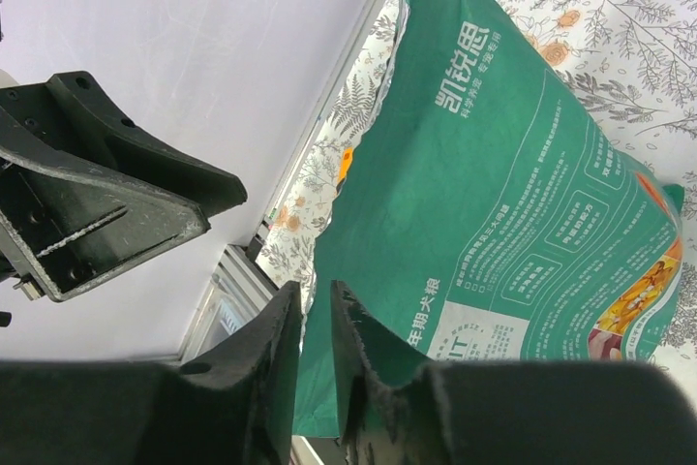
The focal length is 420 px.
> What's the distance from the claw tips to the bag at 500,242?
12cm in a straight line.
